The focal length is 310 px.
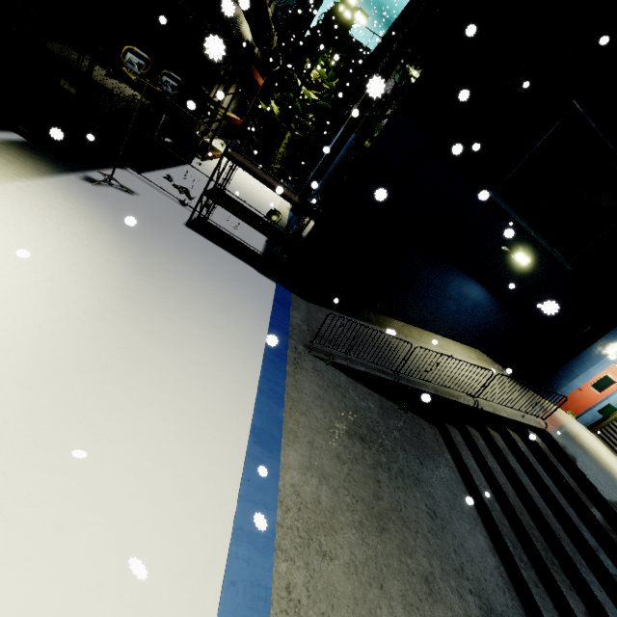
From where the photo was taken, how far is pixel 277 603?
2850 mm

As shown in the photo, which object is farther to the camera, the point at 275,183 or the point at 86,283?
the point at 275,183

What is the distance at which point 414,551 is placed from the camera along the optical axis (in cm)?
429

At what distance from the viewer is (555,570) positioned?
520cm

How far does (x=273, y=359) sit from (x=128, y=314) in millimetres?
2477

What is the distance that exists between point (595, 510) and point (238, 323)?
8196mm

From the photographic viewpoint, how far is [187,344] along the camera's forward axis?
4707 millimetres

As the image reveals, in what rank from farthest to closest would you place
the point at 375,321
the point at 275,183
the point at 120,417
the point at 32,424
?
the point at 375,321
the point at 275,183
the point at 120,417
the point at 32,424

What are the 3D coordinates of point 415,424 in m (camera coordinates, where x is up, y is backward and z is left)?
(-2.70, -7.16, -2.47)

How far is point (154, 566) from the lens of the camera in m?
2.54

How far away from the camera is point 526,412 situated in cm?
771

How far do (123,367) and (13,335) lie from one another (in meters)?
1.10

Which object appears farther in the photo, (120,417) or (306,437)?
(306,437)

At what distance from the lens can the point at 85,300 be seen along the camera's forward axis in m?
4.17

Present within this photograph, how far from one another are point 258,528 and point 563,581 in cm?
554

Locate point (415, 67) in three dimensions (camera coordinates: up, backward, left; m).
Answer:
(8.26, -10.55, -3.68)

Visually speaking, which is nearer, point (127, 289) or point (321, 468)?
point (321, 468)

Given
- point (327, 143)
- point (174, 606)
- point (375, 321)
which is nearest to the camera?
point (174, 606)

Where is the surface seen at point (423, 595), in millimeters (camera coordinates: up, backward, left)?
(-3588, -3859, -1441)

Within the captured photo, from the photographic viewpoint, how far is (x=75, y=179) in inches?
251

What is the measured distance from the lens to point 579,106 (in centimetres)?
761

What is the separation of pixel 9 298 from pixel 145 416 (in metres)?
2.08

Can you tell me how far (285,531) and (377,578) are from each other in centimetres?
131
